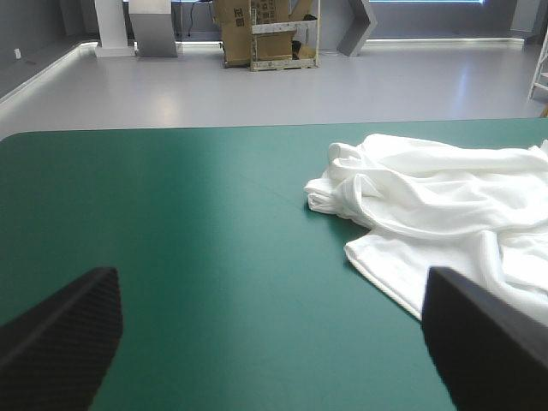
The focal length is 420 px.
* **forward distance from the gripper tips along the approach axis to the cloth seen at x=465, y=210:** 26.5 cm.
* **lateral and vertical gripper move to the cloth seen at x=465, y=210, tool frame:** 18.5 cm to the right, 9.4 cm down.
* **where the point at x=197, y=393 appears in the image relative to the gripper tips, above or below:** Below.
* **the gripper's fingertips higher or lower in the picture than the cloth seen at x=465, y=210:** Lower.
